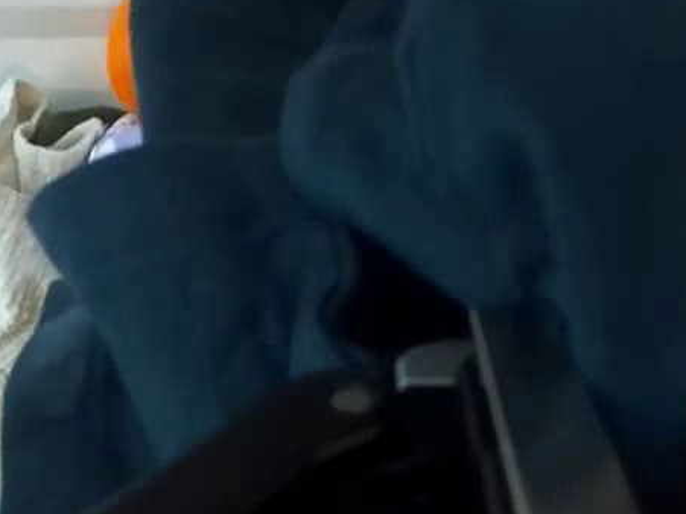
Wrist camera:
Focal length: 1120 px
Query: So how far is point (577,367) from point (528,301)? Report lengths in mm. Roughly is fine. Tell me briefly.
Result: The distance is about 12 mm.
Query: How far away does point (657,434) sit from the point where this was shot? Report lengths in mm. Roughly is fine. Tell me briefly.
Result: Somewhere near 112 mm.
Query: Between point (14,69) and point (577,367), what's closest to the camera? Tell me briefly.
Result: Point (577,367), by the look of it.
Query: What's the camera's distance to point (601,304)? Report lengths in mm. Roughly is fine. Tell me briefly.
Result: About 116 mm.
